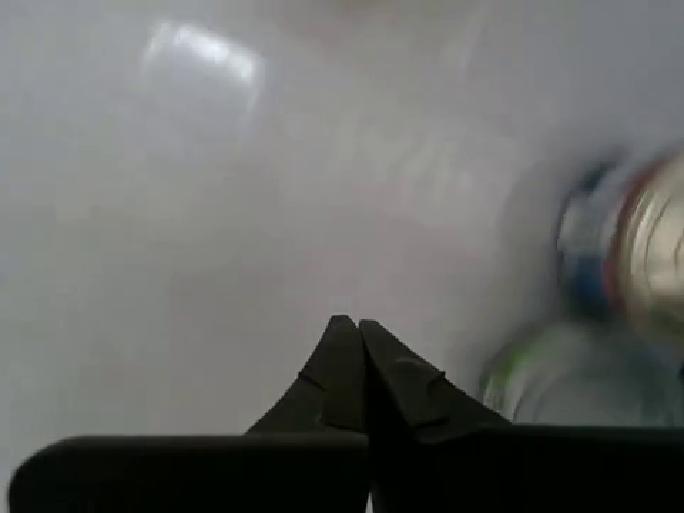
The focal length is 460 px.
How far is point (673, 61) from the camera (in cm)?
22.0
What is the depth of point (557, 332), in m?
0.209
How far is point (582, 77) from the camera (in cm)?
21.3
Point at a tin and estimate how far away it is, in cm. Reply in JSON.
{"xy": [659, 240], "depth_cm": 18.8}
